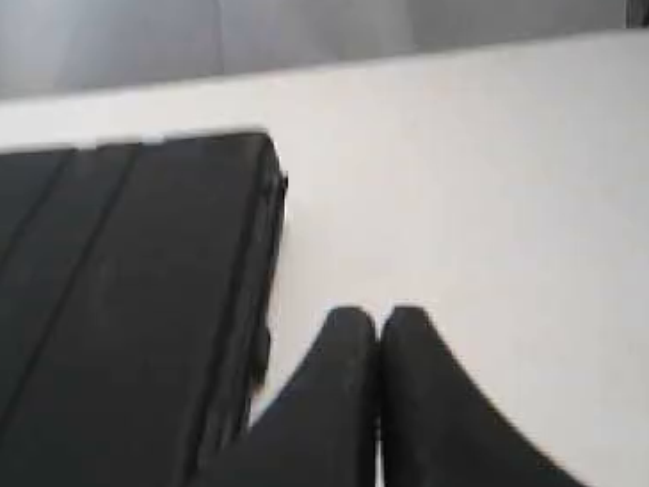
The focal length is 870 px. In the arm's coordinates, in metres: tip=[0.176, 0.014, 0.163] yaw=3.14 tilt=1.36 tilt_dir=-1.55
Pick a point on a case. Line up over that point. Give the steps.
Case: pixel (31, 356)
Going straight down, the gripper lands: below the picture
Error right in the picture ≈ -0.144 m
Error up in the picture ≈ 0.175 m
Picture right, in the arm's axes = (cos(yaw), sin(yaw)) = (cos(3.14), sin(3.14)) = (-1.000, 0.002)
Picture up, in the arm's axes = (-sin(yaw), cos(yaw)) = (-0.002, -1.000)
Move = error right × picture right + error up × picture up = -0.144 × (-1.000, 0.002) + 0.175 × (-0.002, -1.000) = (0.144, -0.175) m
New position = tip + move = (0.176, 0.014) + (0.144, -0.175) = (0.320, -0.161) m
Distance to move = √(0.144² + (-0.175)²) = 0.227 m
Lined up before the move (within 0.02 m)? 0.227 ≥ 0.02, so no
